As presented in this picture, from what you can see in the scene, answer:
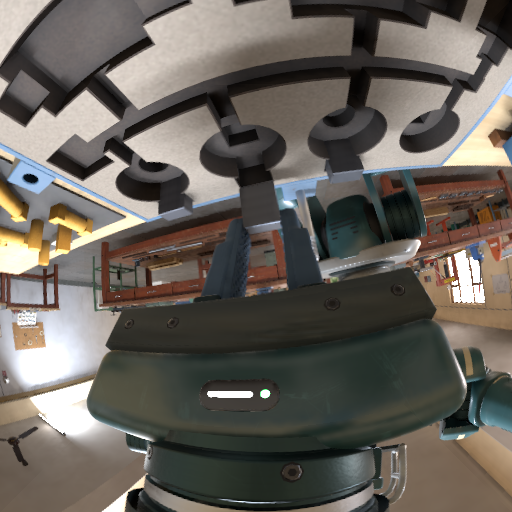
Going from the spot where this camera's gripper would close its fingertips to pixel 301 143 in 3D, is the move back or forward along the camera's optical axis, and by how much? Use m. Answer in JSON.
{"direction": "back", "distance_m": 0.034}

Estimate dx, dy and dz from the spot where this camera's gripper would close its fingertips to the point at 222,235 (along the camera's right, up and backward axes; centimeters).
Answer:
(-33.9, 18.3, -200.7)

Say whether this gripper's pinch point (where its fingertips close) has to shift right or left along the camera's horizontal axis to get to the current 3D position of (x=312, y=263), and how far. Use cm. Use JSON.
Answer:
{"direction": "right", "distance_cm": 1.8}

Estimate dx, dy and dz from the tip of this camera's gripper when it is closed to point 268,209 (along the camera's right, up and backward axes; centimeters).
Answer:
(0.2, 0.9, 1.3)

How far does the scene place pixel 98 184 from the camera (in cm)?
11.5

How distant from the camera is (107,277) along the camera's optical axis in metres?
2.364

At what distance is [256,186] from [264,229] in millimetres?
30

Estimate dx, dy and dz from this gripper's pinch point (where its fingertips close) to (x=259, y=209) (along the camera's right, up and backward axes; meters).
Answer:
(-0.004, 0.009, 0.012)

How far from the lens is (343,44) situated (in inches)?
2.01

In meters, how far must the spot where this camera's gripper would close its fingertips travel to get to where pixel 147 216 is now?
0.110

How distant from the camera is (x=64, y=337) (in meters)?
3.845

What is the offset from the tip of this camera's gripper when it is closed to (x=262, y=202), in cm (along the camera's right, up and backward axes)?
(-0.2, 1.4, 1.1)

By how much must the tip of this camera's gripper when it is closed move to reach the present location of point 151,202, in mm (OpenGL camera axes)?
(-89, 22, -7)

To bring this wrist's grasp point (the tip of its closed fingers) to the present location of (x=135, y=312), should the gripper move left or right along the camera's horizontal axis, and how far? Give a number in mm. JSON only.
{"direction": "left", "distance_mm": 53}

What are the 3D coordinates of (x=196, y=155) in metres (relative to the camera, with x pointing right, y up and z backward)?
(-0.035, 0.058, -0.115)

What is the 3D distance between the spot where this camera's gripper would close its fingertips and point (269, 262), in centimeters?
433.4

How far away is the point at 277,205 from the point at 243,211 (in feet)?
0.074

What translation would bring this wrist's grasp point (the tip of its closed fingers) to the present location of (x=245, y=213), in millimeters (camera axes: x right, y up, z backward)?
(-13, 7, 10)

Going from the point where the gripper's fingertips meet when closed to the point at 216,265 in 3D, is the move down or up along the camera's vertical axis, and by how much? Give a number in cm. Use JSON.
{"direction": "down", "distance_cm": 2.6}
